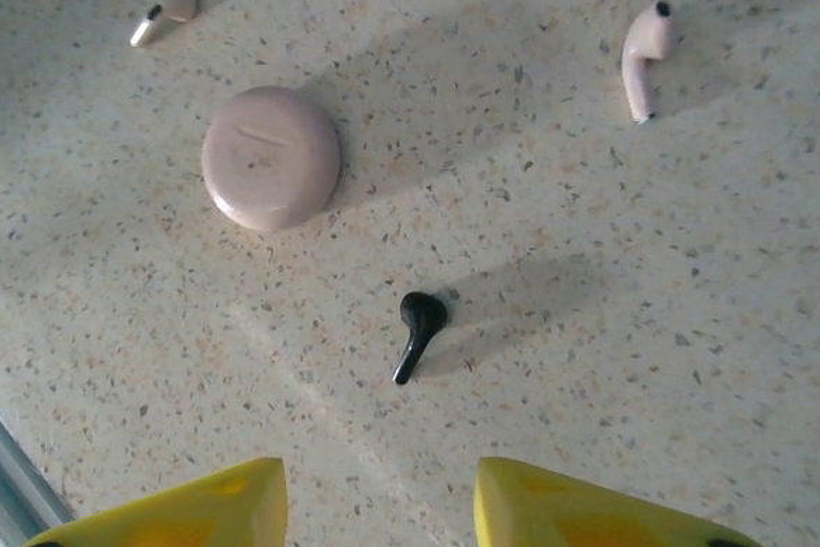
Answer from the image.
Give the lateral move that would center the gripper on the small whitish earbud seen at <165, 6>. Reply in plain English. 8 cm left, more or less.
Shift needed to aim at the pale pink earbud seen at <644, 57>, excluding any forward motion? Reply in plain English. Shift it 8 cm right and 6 cm up.
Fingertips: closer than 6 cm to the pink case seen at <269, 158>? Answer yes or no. No
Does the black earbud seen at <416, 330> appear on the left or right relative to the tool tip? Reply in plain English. Confirmed: right.
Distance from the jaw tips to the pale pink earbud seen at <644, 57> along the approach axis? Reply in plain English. About 10 cm.
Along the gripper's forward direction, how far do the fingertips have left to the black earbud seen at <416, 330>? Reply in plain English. The black earbud seen at <416, 330> is 9 cm ahead.
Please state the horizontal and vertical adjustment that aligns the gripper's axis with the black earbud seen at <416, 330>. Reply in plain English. Aligning the claw with the black earbud seen at <416, 330> in the gripper frame takes 1 cm right and 2 cm down.
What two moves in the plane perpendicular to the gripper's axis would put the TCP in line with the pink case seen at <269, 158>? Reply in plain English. The sideways and vertical offset from the gripper's axis to the pink case seen at <269, 158> is 4 cm left and 3 cm up.
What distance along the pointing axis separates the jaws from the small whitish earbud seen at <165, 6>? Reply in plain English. Around 16 cm forward.
